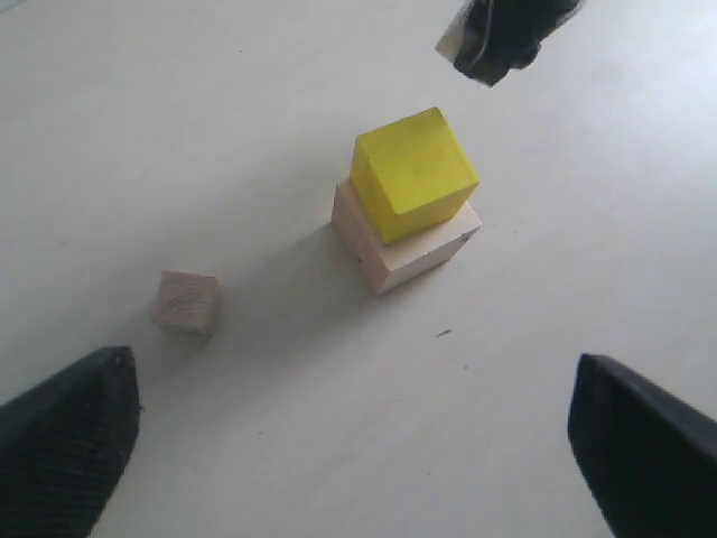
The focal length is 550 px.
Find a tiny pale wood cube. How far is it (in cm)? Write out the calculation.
Pixel: (187, 297)
Edges: (157, 299), (217, 307)
Size in the image = sqrt((217 - 157)^2 + (307 - 299)^2) = 61 px
True size ≈ 4.4 cm
Distance from the camera = focal length * true size / size in the image = 550 * 4.4 / 61 = 39.7 cm
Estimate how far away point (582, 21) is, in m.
0.577
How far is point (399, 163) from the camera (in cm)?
34.7
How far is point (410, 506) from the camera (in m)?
0.412
